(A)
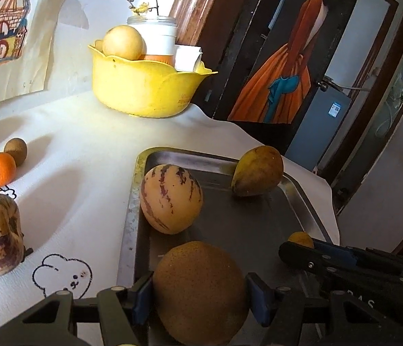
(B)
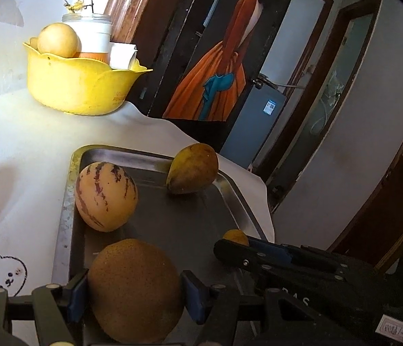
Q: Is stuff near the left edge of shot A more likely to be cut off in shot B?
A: yes
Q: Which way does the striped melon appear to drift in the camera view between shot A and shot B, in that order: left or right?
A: left
